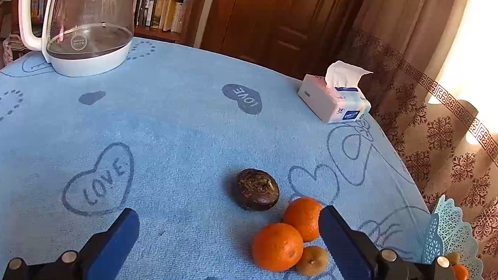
### If the picture were mirrored vertically, on which side of the tissue pack would the dark fruit at pixel (256, 191) show up, right or left?
Options: left | right
left

### If this image were shown on a transparent display and viewed from its back, is the dark fruit at pixel (256, 191) to the left or right of the tissue pack?
Options: left | right
right

### If a scanner read this picture from top to bottom, which of the tissue pack or the tan fruit at pixel (312, 263) would get scanned last?
Options: the tissue pack | the tan fruit
the tan fruit

